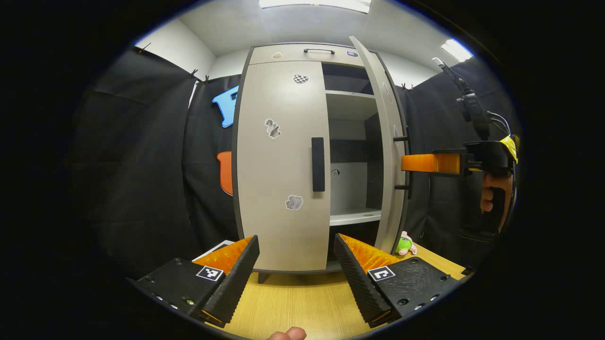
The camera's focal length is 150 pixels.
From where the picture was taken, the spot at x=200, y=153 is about 76 cm away.
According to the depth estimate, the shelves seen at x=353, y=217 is 47 cm from the camera.
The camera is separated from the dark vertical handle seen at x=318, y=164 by 35 cm.
